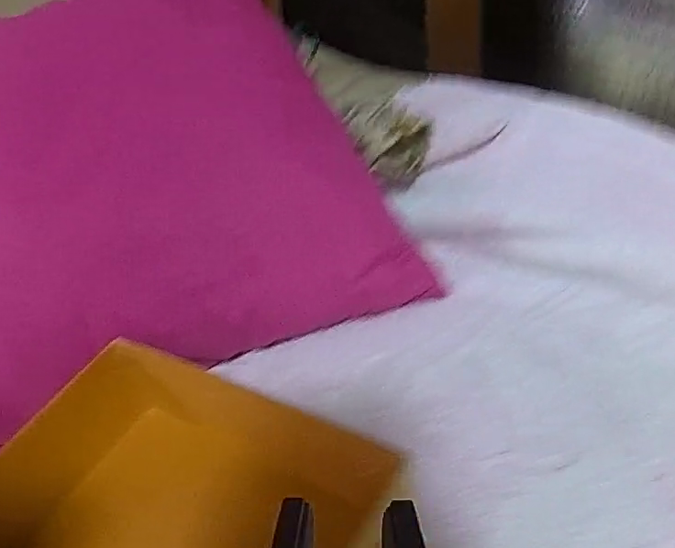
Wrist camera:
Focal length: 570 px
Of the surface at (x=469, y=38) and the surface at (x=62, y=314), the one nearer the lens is the surface at (x=62, y=314).
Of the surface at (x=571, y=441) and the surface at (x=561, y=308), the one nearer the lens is the surface at (x=571, y=441).
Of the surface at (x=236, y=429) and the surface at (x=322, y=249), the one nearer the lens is the surface at (x=236, y=429).
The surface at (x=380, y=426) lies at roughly 32.7 centimetres from the camera.
